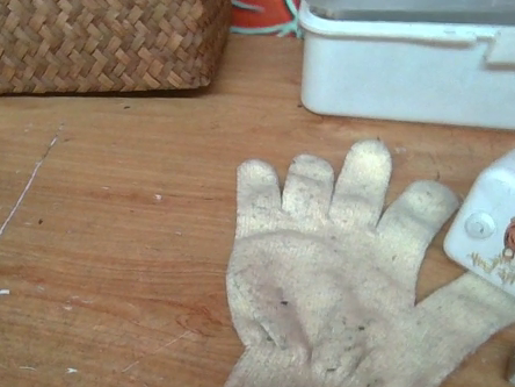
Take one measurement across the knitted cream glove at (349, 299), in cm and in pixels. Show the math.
Physical size ≈ 13.6 cm
Endpoints: (226, 282), (512, 322)
Apparent size = √((512 - 226)² + (322 - 282)²) = 289 px
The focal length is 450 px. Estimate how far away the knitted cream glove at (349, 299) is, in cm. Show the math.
Depth = focal length · physical size / apparent size = 450 · 13.6 / 289 = 21.2 cm
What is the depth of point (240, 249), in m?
0.247
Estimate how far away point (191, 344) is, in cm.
21.8
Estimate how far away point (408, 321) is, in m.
0.213
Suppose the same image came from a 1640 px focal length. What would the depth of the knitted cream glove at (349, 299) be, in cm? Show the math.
Depth = focal length · physical size / apparent size = 1640 · 13.6 / 289 = 77.2 cm
